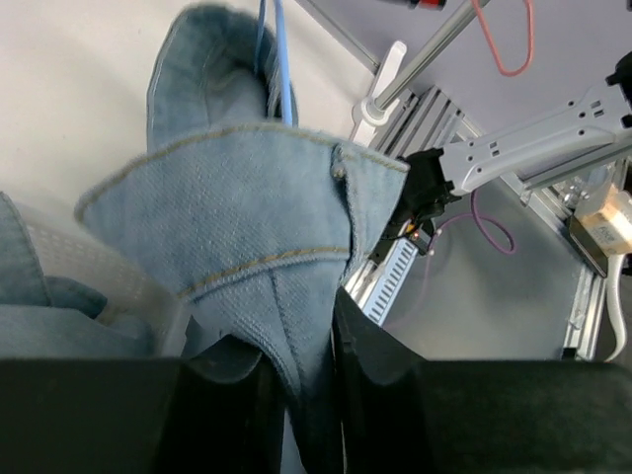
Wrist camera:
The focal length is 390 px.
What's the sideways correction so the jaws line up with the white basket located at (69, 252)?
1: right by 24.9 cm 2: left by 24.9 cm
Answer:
2
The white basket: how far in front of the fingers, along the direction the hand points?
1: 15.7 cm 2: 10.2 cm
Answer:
1
